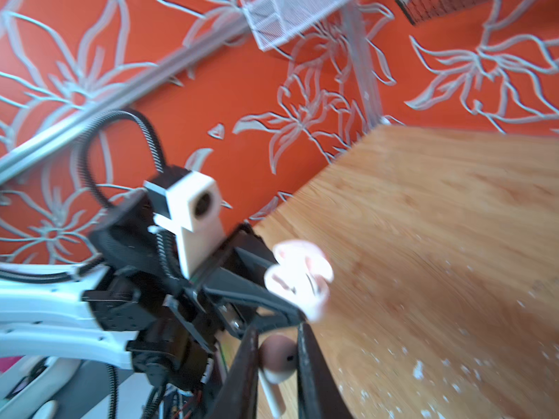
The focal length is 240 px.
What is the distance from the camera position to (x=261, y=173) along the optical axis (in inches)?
27.79

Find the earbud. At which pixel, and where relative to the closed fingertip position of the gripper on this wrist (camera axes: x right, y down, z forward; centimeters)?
[277, 357], offset (-0.1, 0.3, -0.7)

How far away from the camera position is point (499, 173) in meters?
0.446

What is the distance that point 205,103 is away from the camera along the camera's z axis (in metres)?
0.575

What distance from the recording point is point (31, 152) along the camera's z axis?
45.0 centimetres

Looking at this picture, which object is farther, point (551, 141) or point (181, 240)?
point (551, 141)

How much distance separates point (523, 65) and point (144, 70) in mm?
762

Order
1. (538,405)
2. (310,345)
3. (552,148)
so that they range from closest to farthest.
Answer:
(310,345), (538,405), (552,148)

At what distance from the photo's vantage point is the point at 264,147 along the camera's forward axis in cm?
68.4

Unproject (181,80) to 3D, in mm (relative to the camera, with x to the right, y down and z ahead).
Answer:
(-226, -277, 535)

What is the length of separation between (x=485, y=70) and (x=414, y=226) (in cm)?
36.4

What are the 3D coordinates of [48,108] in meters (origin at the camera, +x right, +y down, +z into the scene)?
(-0.451, -0.185, 0.453)

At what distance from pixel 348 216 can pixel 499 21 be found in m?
0.446

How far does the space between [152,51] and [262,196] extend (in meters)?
0.425

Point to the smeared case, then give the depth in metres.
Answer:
(300, 279), 0.167 metres

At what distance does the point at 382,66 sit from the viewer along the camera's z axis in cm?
69.7

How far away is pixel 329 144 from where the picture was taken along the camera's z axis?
783 mm

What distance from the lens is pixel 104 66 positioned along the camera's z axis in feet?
1.536

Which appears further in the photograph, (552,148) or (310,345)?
(552,148)
